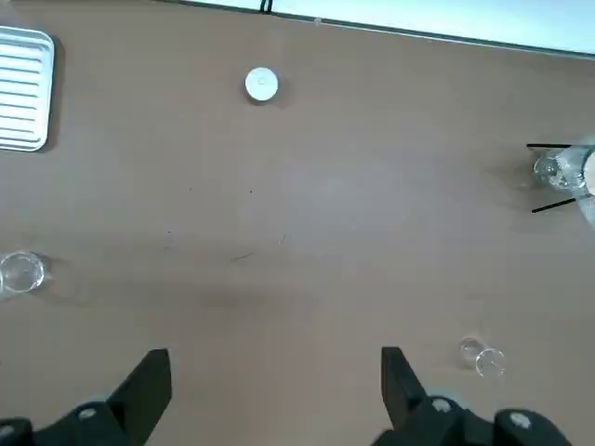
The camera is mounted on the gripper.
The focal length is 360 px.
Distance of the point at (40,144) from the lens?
60.0 cm
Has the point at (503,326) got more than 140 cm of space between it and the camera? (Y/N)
N
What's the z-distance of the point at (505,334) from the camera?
63.9 cm
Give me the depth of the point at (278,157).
61.9 cm
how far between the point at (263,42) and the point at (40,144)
41.4 cm
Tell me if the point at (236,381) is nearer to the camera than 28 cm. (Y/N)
N
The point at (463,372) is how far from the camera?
63.9 cm
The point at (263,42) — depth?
61.3 cm
